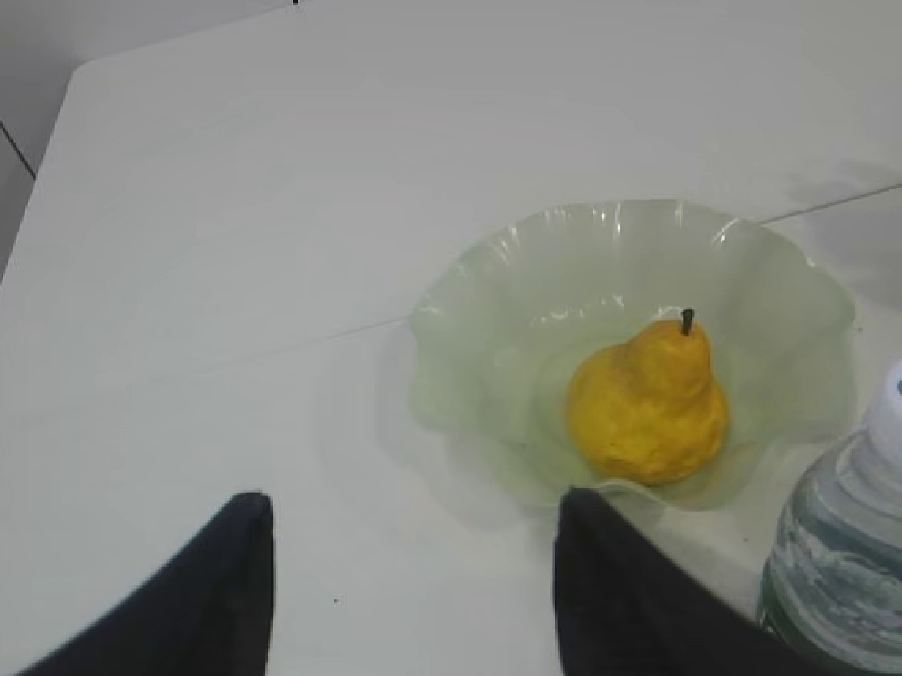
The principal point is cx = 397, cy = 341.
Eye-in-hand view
> Suppose the camera sits at the origin with axes x right, y up, z backward. Where, in mm, is the pear?
(111, -27, -347)
